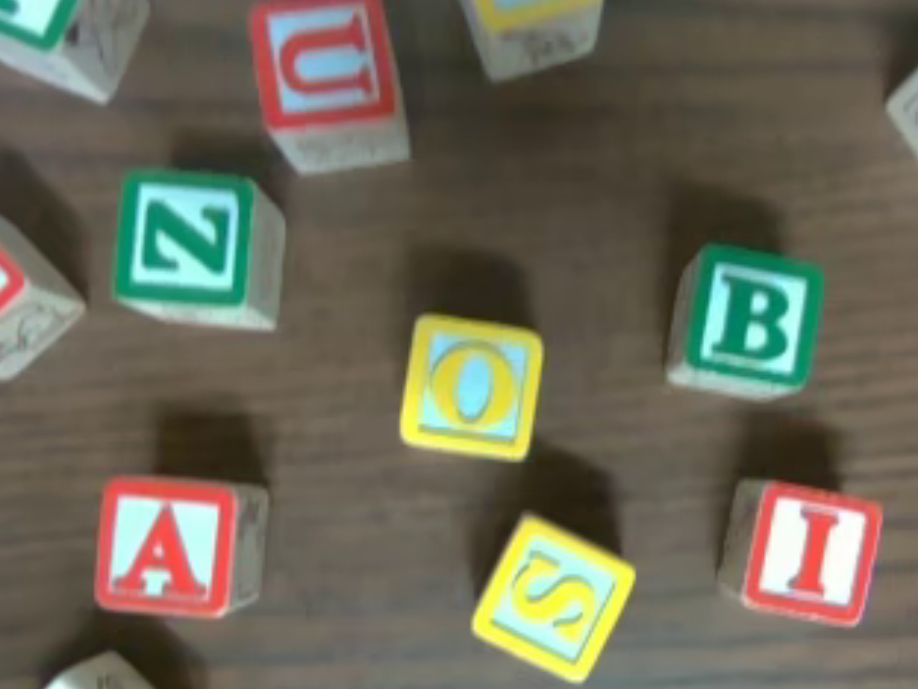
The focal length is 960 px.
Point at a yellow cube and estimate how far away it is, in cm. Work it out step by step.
Location: (551, 605)
Endpoints: (524, 660), (583, 541)
Span in pixels = sqrt((583 - 524)^2 + (660 - 541)^2) = 133 px
Actual span ≈ 3.0 cm
Depth = focal length * actual span / span in pixels = 960 * 3.0 / 133 = 21.7 cm
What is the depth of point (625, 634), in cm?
25.2
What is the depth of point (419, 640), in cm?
24.8
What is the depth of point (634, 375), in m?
0.25
